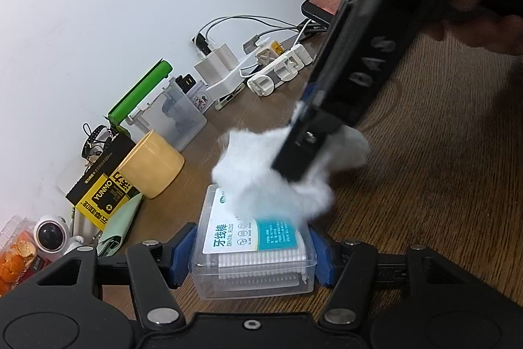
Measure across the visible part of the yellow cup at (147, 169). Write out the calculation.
Physical size ≈ 9.0 cm
Edge pixels: (133, 185), (170, 145)
Size in the image = sqrt((170 - 133)^2 + (185 - 145)^2) = 54 px
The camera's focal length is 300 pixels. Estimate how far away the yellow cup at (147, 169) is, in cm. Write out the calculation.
Depth = focal length * physical size / size in the image = 300 * 9.0 / 54 = 50.0 cm
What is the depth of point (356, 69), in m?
0.100
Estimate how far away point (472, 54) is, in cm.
17.3
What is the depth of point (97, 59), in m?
0.653
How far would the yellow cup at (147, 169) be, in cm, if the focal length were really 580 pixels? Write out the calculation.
Depth = focal length * physical size / size in the image = 580 * 9.0 / 54 = 96.7 cm
